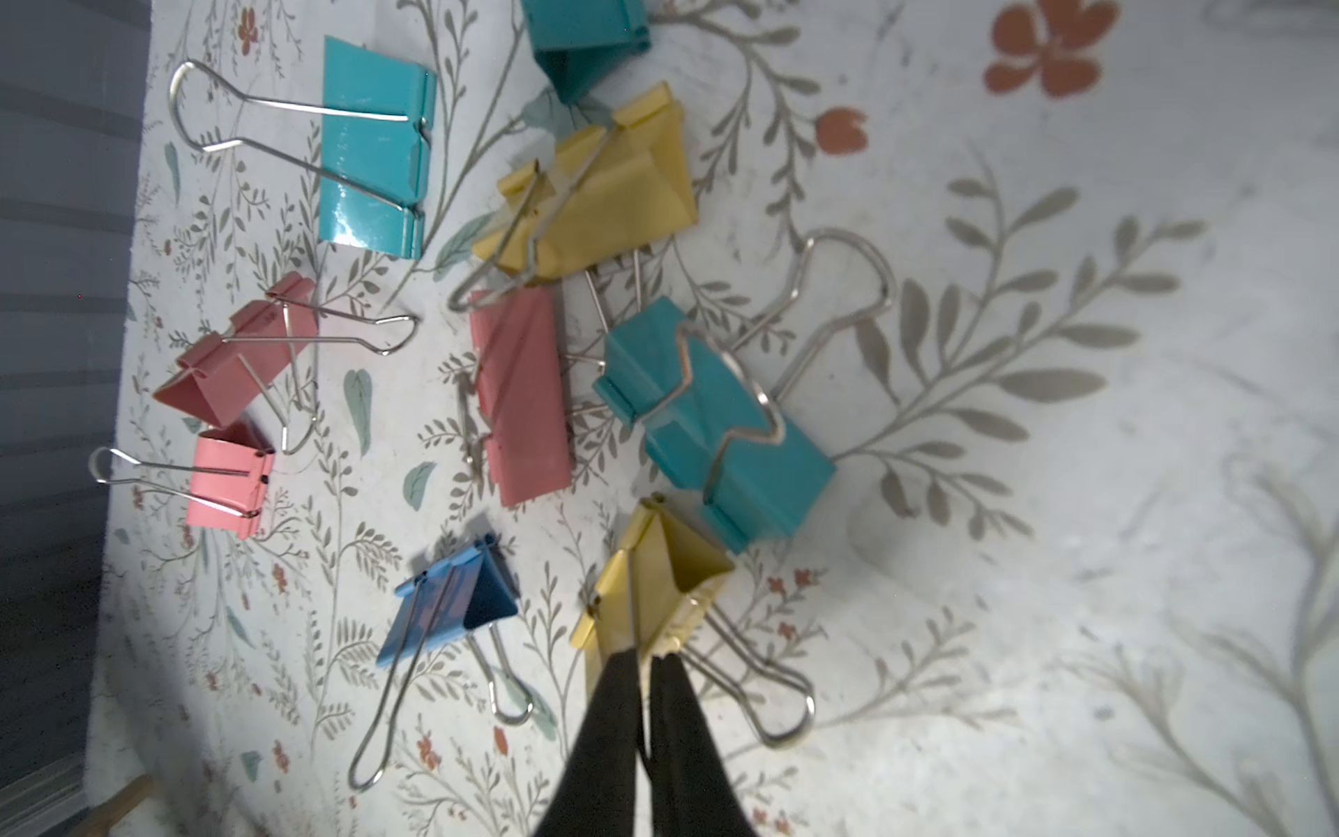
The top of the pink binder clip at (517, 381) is 2.0 centimetres above the table.
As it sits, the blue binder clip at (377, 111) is 2.0 centimetres tall.
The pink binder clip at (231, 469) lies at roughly 21.2 centimetres from the camera.
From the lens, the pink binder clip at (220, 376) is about 14.4 centimetres away.
